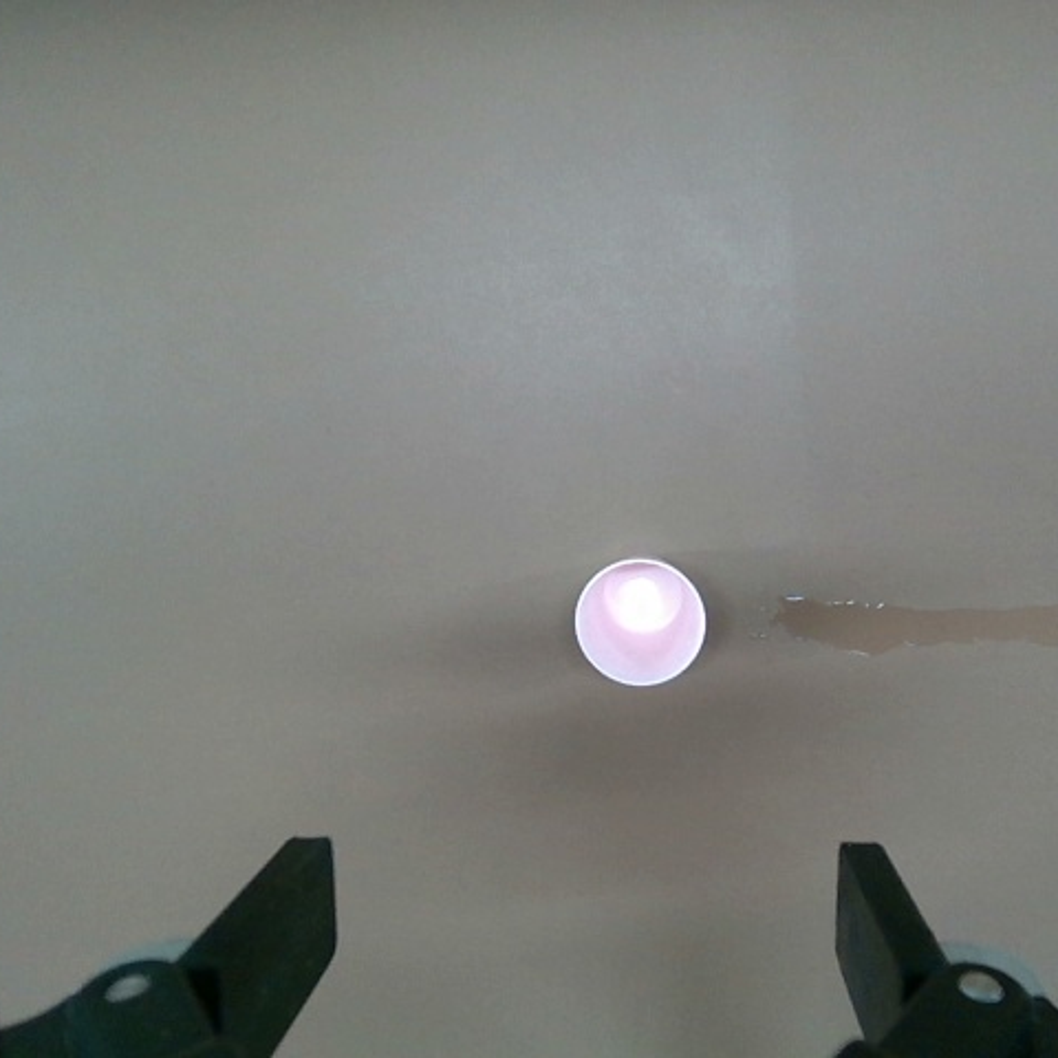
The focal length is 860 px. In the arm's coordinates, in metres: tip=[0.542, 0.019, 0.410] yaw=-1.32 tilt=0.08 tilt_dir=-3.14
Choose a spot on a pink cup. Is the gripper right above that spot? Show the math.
Pink cup: pixel (640, 622)
Going straight down, the gripper lands at: (640, 529)
Offset right in the picture ≈ -0.002 m
Offset up in the picture ≈ -0.063 m
Picture right, in the arm's axes = (cos(yaw), sin(yaw)) = (cos(-1.32), sin(-1.32)) = (0.248, -0.969)
Picture up, in the arm's axes = (-sin(yaw), cos(yaw)) = (0.969, 0.248)
Move = offset right × picture right + offset up × picture up = -0.002 × (0.248, -0.969) + (-0.063) × (0.969, 0.248) = (-0.062, -0.014) m
Target = tip + move = (0.542, 0.019) + (-0.062, -0.014) = (0.480, 0.005) m
Distance to move = √((-0.062)² + (-0.014)²) = 0.064 m
Lined up (within 0.02 m)? 0.064 ≥ 0.02, so no
